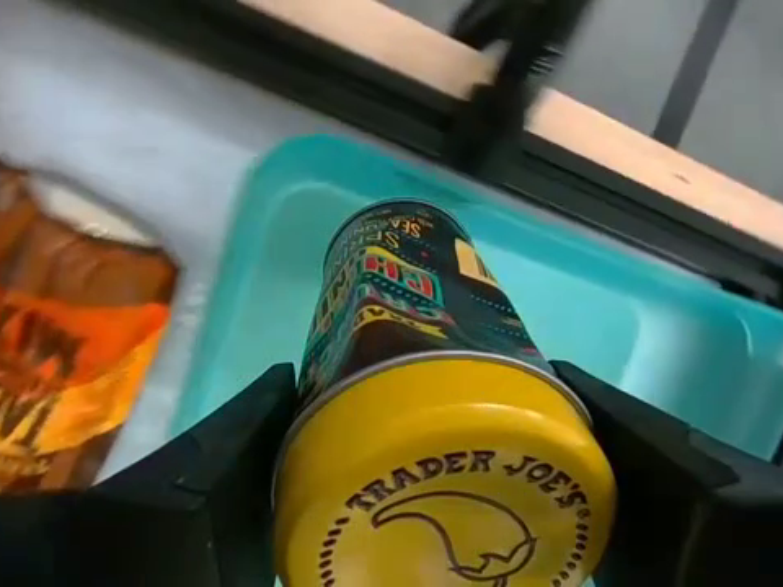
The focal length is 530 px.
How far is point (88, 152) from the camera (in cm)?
18.1
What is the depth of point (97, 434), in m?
0.194
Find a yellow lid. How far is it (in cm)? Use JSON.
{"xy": [444, 475], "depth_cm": 6.8}
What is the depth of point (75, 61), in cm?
17.5
